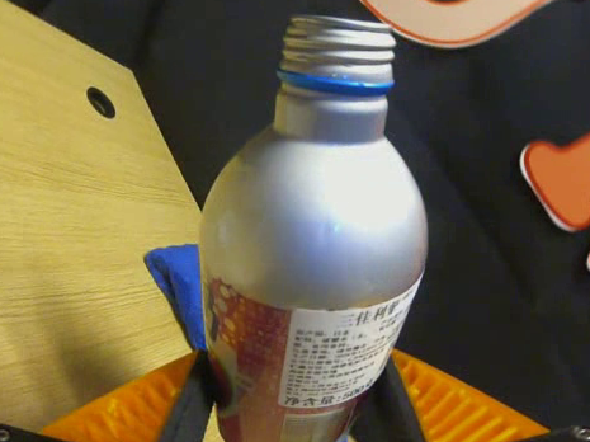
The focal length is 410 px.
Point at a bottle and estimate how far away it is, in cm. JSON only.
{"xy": [312, 247], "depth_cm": 8.1}
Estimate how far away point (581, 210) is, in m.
0.328
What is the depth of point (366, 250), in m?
0.082
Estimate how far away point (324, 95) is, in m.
0.083
